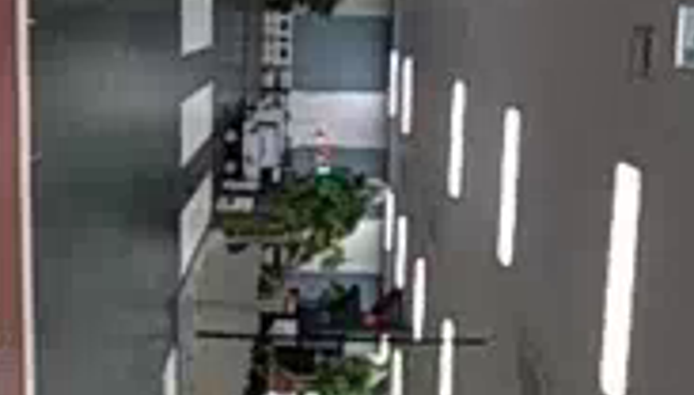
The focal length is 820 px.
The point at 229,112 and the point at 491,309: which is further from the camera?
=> The point at 229,112.
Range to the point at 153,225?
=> Approx. 5.76 metres.
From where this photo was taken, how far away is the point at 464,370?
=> Approx. 8.55 metres.
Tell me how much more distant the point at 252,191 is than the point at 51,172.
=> Approx. 6.29 metres.
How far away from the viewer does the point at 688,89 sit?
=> Approx. 3.62 metres.
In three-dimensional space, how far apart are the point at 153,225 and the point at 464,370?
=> Approx. 4.06 metres.
